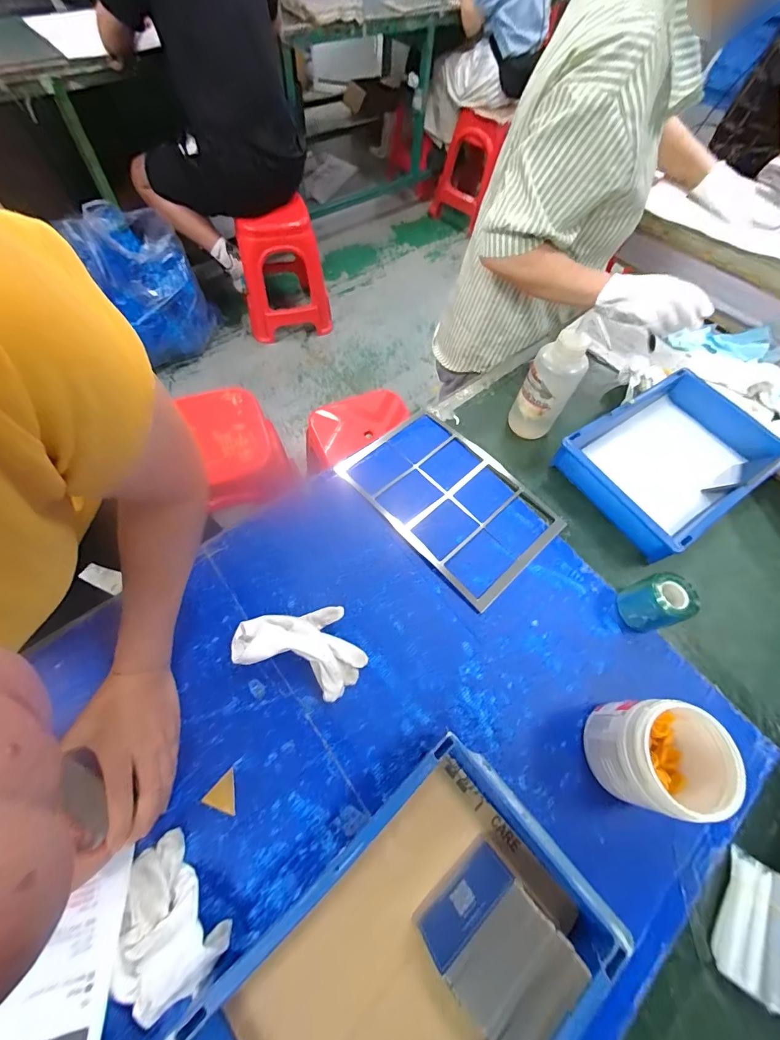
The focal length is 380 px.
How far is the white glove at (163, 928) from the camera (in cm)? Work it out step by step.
Edge pixels: (181, 829), (144, 1030)
Actual size ~ 17.5 cm
Size in the image = sqrt((181 - 144)**2 + (1030 - 829)**2) = 204 px
Depth = focal length * actual size / size in the image = 380 * 17.5 / 204 = 32.6 cm
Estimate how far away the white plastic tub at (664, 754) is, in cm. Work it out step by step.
Edge pixels: (583, 728), (746, 783)
Actual size ~ 17.4 cm
Size in the image = sqrt((746 - 583)**2 + (783 - 728)**2) = 172 px
Depth = focal length * actual size / size in the image = 380 * 17.4 / 172 = 38.4 cm
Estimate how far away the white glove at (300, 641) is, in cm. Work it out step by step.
Edge pixels: (231, 657), (368, 657)
Actual size ~ 15.8 cm
Size in the image = 368 - 231 = 137 px
Depth = focal length * actual size / size in the image = 380 * 15.8 / 137 = 43.8 cm
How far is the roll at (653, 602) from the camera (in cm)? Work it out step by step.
Edge pixels: (619, 616), (693, 588)
Actual size ~ 9.8 cm
Size in the image = sqrt((693 - 619)**2 + (616 - 588)**2) = 79 px
Depth = focal length * actual size / size in the image = 380 * 9.8 / 79 = 47.1 cm
